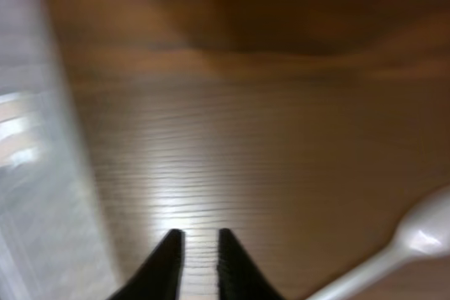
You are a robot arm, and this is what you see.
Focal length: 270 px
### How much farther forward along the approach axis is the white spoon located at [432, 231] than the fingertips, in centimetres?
Estimated 8.5 cm.

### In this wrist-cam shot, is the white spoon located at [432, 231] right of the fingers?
yes

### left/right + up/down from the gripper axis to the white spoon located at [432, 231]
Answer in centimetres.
Go 17.0 cm right and 6.5 cm down.

